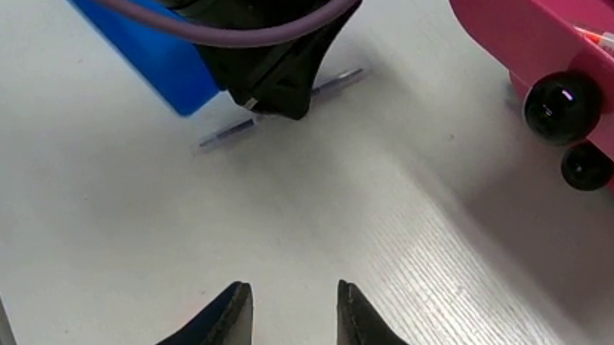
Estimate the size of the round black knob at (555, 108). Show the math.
Real size: about 2.9 cm
Endpoints: (524, 108), (599, 108)
Size in the image = 599 - 524 = 75 px
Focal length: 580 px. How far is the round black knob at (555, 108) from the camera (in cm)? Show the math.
Depth = focal length * real size / size in the image = 580 * 2.9 / 75 = 22.4 cm
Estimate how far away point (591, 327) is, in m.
0.349
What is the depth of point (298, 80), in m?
0.395
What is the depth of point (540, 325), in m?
0.355
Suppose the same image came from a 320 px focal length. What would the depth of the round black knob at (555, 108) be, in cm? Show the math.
Depth = focal length * real size / size in the image = 320 * 2.9 / 75 = 12.4 cm
